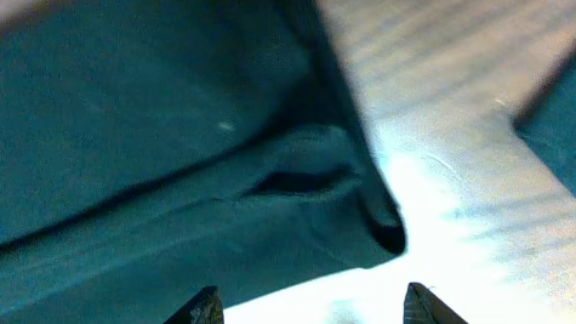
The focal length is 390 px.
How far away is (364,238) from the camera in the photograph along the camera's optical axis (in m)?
0.18

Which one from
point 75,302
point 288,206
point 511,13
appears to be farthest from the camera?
point 75,302

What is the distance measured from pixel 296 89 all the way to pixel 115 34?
70 millimetres

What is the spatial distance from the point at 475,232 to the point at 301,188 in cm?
8.9

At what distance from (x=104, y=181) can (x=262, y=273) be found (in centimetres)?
8.5

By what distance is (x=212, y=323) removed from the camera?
87 millimetres

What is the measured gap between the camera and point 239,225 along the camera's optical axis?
0.18 metres

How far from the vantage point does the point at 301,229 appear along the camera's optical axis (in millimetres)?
185

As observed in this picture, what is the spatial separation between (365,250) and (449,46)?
0.10 meters

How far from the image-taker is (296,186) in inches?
6.78

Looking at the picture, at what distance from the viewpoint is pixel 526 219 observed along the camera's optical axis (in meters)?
0.18

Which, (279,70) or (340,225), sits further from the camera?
(340,225)

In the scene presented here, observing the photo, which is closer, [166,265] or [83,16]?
[83,16]

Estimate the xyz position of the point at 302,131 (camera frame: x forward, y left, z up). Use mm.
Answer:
(162, -6, 12)

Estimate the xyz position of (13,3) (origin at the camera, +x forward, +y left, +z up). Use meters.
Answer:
(0.148, 0.098, 0.057)

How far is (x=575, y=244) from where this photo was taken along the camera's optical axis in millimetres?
186

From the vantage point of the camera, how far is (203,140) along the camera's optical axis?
6.58 inches

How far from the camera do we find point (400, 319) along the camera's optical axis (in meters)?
0.21

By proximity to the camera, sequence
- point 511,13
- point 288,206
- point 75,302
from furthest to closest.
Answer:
1. point 75,302
2. point 288,206
3. point 511,13

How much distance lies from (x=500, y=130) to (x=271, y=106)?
0.319ft

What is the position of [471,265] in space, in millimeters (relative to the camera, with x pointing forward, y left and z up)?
(192, -93, -52)

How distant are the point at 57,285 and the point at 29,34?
4.79 inches

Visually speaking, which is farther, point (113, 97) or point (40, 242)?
point (40, 242)
